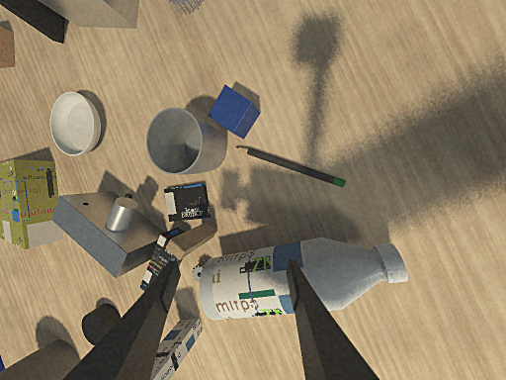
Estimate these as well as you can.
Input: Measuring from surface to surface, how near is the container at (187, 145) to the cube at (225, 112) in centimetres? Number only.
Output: 0.6
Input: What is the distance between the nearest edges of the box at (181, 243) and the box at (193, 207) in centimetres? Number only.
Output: 0.5
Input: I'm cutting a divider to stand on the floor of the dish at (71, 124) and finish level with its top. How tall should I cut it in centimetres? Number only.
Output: 1.4
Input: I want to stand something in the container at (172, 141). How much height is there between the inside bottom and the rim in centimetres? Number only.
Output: 5.4
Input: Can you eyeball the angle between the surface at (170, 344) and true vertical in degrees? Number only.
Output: 0
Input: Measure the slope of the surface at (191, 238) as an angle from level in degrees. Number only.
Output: 90
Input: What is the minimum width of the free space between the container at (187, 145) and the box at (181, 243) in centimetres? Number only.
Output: 5.9
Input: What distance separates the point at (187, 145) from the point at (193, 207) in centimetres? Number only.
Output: 7.5
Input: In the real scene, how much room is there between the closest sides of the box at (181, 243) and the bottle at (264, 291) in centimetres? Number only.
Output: 1.7
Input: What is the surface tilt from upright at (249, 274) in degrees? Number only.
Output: 51
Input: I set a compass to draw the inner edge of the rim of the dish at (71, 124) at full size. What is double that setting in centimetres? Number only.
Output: 8.2
